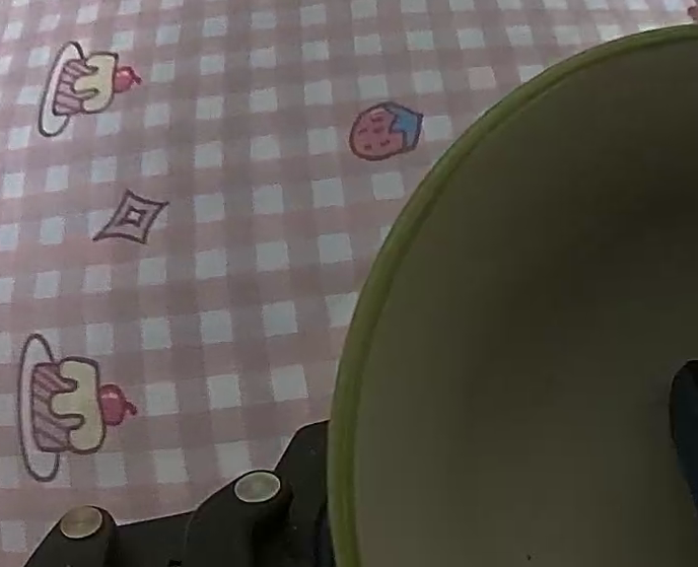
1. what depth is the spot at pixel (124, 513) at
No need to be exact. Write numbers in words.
Two hundred six millimetres
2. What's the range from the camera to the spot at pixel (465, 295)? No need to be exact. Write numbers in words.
Eighty-seven millimetres
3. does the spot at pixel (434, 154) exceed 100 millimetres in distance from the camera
Yes
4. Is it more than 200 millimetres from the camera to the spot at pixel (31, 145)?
Yes
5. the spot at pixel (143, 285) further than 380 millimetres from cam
No
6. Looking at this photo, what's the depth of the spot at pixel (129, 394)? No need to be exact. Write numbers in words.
Two hundred twenty-one millimetres
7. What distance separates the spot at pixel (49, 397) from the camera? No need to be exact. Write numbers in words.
Two hundred twenty-one millimetres
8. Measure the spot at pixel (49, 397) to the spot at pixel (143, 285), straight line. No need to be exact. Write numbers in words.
Fifty-nine millimetres
